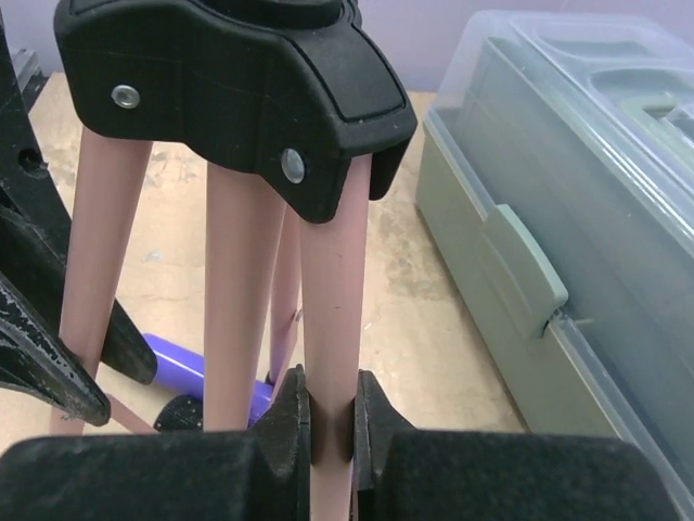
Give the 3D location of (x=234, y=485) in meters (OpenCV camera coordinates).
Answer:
(-0.009, 0.019, 0.039)

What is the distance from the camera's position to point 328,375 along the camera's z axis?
10.9 cm

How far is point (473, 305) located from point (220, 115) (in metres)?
0.375

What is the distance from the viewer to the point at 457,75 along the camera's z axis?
436mm

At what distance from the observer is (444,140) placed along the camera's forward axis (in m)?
0.445

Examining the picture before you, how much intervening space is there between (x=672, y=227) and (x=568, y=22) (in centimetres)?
23.8

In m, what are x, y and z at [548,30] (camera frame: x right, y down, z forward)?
(0.162, -0.185, 0.381)

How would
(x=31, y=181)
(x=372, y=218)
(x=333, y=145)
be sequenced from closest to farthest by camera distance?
(x=333, y=145)
(x=31, y=181)
(x=372, y=218)

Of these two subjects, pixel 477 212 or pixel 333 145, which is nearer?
pixel 333 145

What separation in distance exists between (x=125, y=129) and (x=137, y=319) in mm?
347

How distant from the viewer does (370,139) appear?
0.263 feet

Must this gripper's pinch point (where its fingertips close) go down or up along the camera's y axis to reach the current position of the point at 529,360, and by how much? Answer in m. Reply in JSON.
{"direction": "down", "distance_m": 0.037}

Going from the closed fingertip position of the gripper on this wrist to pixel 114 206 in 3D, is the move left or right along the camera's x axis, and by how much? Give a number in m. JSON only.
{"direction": "left", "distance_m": 0.051}

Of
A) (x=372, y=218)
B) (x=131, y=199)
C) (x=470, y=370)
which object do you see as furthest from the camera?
(x=372, y=218)

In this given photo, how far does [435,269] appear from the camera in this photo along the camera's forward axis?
0.483 m

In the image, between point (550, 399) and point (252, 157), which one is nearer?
point (252, 157)

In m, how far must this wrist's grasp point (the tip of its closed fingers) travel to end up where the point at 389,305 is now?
0.303

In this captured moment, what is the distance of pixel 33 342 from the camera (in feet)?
0.446

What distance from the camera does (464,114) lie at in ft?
1.400

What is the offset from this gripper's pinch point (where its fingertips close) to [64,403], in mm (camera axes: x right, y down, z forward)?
(-88, 9, 4)

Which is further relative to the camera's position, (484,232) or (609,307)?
(484,232)

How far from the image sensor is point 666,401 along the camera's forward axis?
26.1 centimetres

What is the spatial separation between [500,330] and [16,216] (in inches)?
13.44

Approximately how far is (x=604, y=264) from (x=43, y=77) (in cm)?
71.3

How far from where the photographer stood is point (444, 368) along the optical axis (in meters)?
0.408

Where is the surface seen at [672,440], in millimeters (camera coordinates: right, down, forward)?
(23, 13, 33)

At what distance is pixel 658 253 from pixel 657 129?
0.094 metres
